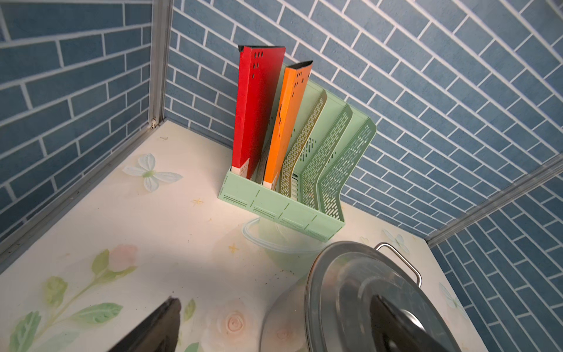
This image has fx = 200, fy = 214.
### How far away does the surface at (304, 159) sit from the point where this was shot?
about 691 mm

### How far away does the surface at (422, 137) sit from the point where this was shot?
about 621 mm

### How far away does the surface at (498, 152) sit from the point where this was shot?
about 631 mm

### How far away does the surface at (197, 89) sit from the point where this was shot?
about 587 mm

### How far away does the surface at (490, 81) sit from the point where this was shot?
about 514 mm

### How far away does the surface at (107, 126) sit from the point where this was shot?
about 452 mm

